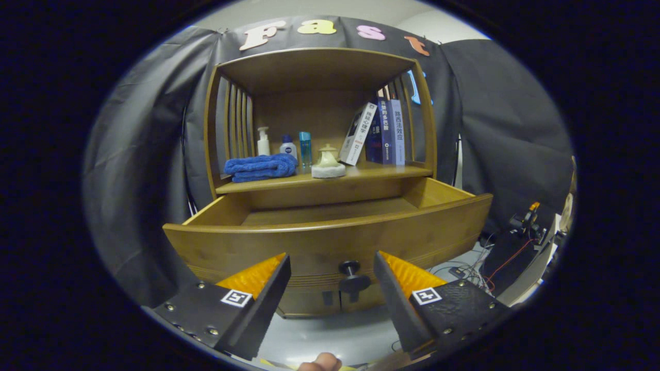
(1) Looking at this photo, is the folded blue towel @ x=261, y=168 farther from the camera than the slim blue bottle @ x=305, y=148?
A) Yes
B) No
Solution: B
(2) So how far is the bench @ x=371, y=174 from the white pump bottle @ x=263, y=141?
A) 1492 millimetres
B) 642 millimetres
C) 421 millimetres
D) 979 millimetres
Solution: C
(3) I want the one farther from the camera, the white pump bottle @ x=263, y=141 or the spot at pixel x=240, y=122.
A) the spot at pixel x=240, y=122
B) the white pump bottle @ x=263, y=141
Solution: B
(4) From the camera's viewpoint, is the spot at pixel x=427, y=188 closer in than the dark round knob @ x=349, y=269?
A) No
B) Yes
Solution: A
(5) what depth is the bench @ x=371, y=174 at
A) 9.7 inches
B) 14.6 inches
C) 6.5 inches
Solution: B
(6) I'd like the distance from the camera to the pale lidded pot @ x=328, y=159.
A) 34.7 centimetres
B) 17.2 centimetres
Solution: A
